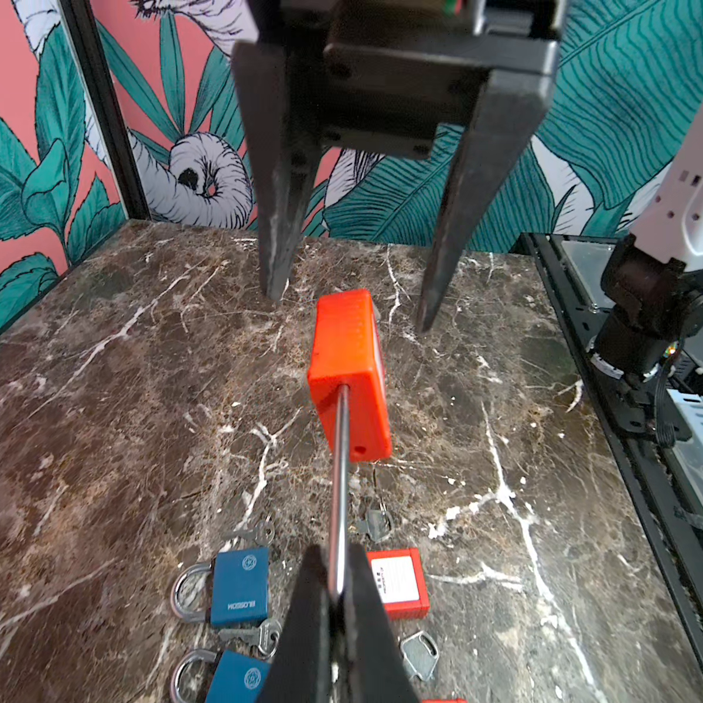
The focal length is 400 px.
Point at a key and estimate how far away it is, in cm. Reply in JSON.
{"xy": [263, 635], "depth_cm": 27.2}
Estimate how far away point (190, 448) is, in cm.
38.3
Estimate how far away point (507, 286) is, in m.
0.590
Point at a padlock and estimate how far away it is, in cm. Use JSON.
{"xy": [239, 582], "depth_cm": 28.5}
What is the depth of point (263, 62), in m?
0.122
